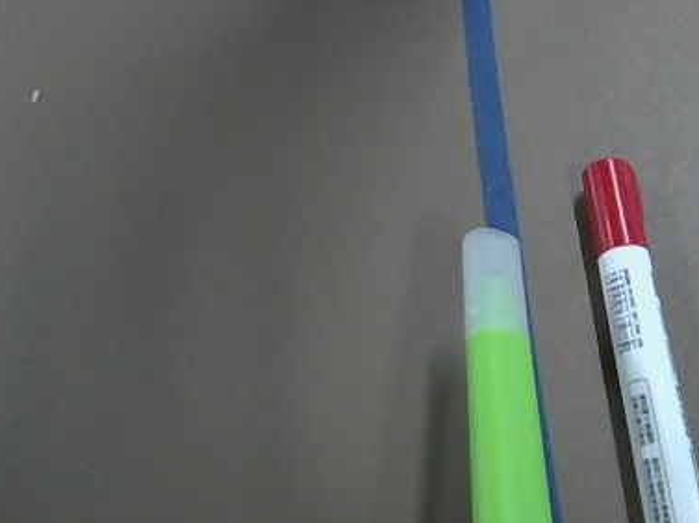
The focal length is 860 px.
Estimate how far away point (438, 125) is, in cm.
28.7
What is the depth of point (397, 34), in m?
0.308
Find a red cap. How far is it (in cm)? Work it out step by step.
Pixel: (609, 180)
Opposite edges: (588, 209), (640, 200)
Apparent span = √((640 - 588)² + (209 - 200)²) = 53 px
Real span ≈ 1.5 cm
Distance from the camera = focal length × real span / apparent span = 860 × 1.5 / 53 = 24.3 cm
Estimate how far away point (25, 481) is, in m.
0.242
